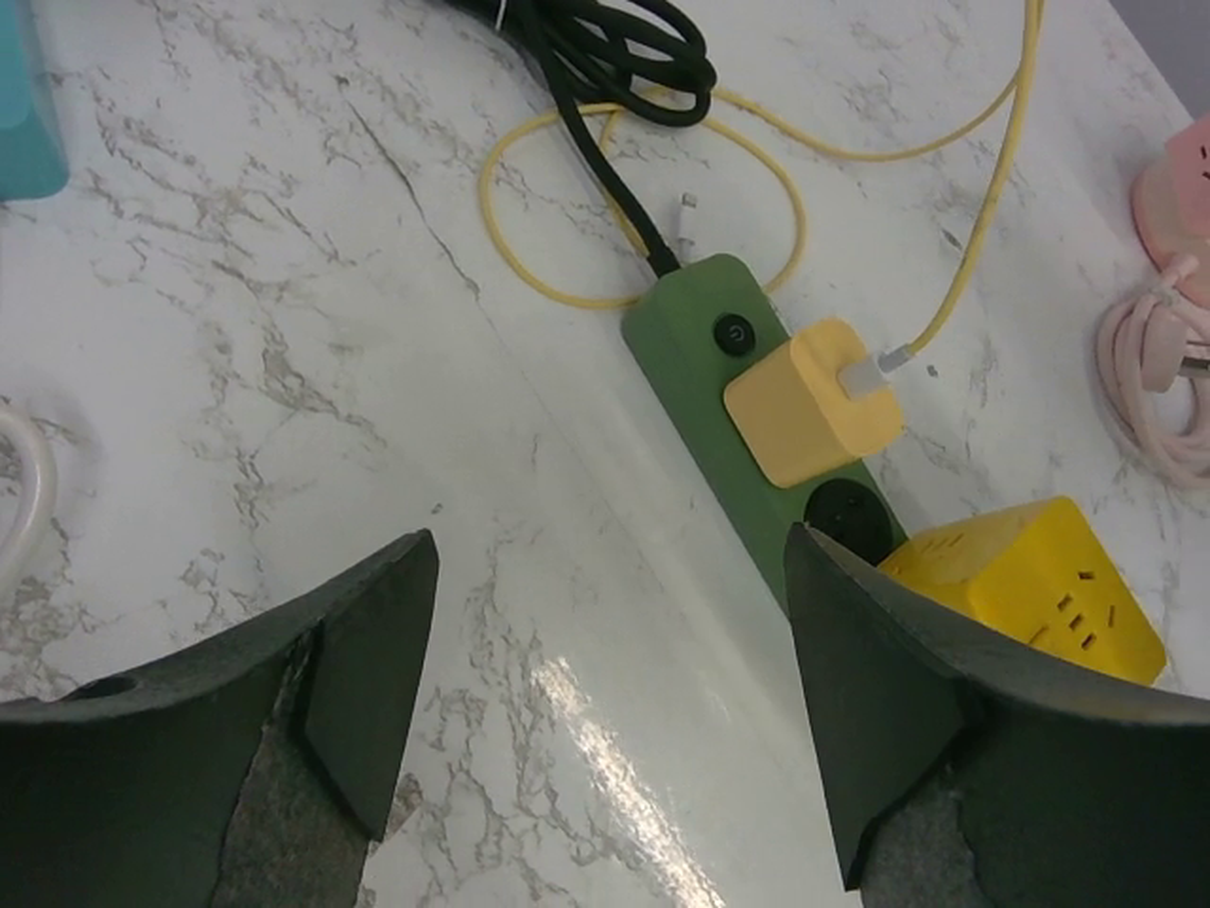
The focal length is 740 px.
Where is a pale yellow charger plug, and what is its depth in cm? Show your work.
Location: (810, 403)
Edge pixels: (777, 348), (846, 464)
Span in pixels = √((846 − 777)² + (464 − 348)²) = 135 px
Real span ≈ 4.0 cm
Depth = focal length × real span ÷ span in pixels = 740 × 4.0 ÷ 135 = 21.9 cm
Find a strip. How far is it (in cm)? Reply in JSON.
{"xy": [706, 313], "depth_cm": 26.6}
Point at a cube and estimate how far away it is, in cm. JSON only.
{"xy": [1033, 587], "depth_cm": 20.3}
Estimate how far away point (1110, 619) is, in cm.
21.3
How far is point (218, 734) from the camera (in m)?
0.069
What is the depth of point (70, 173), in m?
0.232
